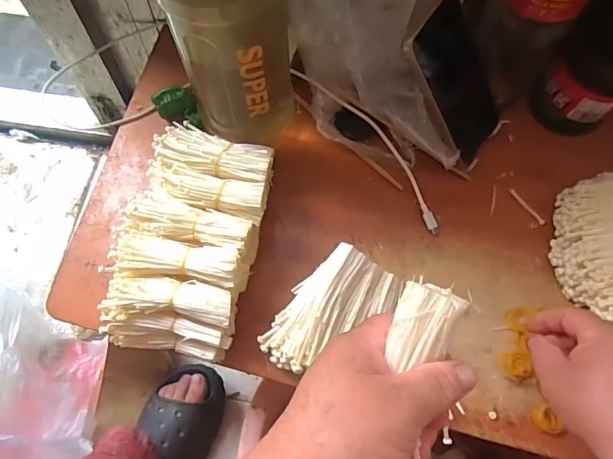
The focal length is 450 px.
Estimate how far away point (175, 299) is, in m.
0.399
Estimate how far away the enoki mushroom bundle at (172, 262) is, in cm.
40.8
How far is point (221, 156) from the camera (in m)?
0.433
